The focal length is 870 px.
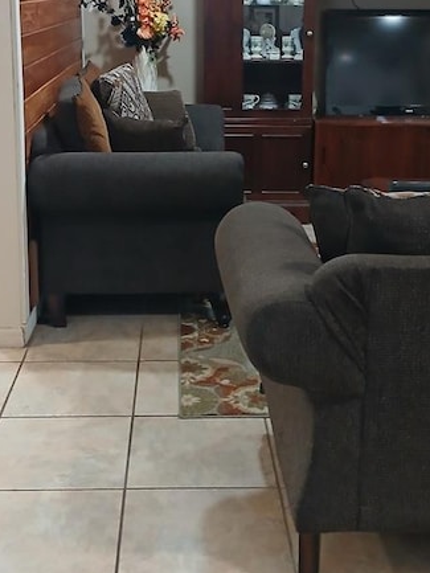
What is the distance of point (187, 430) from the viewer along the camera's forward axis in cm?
284

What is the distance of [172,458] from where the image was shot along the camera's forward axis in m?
2.68

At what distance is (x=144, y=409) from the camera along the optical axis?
9.74ft

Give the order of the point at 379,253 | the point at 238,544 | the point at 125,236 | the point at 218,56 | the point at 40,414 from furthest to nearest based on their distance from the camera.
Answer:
the point at 218,56
the point at 125,236
the point at 40,414
the point at 238,544
the point at 379,253

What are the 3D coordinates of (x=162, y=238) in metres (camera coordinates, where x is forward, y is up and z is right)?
(3.52, 0.19, -0.21)

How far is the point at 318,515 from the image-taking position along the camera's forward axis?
2.02 meters

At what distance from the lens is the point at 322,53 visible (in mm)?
5314

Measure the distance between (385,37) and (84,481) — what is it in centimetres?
367

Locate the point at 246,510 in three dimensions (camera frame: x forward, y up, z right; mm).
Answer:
(2430, -594, 86)

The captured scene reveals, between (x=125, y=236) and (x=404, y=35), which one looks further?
(x=404, y=35)

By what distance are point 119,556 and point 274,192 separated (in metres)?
3.27

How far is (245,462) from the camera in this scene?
2.66 m

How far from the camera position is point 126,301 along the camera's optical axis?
396cm

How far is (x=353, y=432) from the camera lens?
1.96 meters

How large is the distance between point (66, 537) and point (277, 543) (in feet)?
1.75

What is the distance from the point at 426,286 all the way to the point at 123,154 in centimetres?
186

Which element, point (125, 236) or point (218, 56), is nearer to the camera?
point (125, 236)

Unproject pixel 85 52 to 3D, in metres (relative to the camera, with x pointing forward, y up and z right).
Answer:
(5.36, 1.47, -0.82)

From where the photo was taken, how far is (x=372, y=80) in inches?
209

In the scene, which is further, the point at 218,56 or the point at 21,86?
the point at 218,56

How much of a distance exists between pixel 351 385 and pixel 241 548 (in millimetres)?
619

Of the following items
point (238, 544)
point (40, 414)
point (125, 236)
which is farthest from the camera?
point (125, 236)

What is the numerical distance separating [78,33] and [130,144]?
6.10 ft
